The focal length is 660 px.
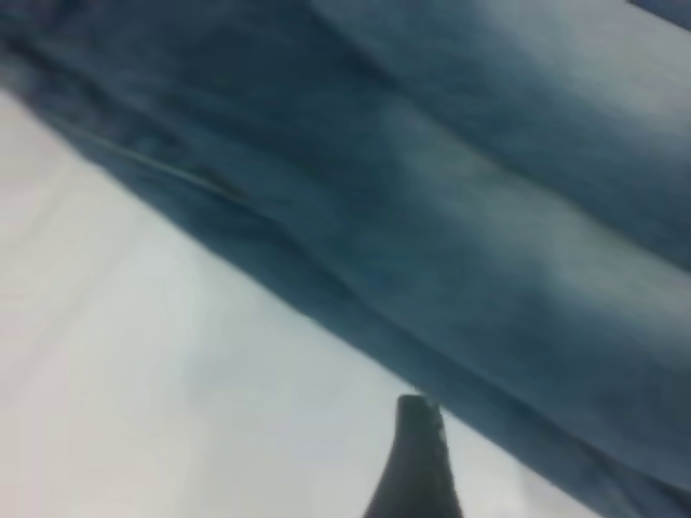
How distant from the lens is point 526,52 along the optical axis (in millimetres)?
273

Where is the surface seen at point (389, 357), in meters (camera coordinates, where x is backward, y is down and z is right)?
(-0.266, 0.038, 0.020)

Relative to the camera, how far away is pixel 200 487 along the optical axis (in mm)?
282

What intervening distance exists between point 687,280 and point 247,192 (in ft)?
0.586

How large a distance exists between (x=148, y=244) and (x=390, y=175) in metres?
0.122

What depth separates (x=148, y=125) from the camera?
314mm

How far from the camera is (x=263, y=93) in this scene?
303 mm

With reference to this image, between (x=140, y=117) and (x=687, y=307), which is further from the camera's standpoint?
(x=140, y=117)

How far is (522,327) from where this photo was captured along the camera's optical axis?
0.247 metres

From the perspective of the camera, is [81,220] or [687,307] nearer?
[687,307]

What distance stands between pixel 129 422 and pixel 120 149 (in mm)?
128

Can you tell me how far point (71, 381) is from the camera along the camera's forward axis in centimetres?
31.4

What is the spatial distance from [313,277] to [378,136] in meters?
0.067

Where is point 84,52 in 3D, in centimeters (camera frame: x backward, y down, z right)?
(-33.1, -10.7, -12.7)

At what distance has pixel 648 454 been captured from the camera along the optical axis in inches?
8.94

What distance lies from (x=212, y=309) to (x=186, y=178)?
6.2cm

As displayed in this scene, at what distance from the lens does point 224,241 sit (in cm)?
29.6

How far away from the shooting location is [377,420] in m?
0.264

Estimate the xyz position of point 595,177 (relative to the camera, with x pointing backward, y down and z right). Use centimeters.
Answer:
(-25.6, -3.4, 9.9)

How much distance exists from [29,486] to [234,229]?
155mm
